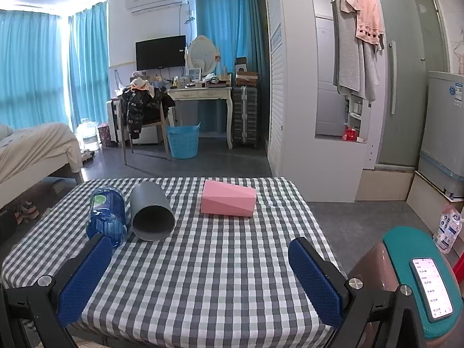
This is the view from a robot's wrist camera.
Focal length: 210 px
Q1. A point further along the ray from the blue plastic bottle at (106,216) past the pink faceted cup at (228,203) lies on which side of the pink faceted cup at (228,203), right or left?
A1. Right.

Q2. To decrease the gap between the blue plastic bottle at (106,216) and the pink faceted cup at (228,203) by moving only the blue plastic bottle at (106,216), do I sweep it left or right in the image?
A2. Right.

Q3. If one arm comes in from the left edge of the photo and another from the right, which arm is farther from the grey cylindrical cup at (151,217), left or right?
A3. Right.

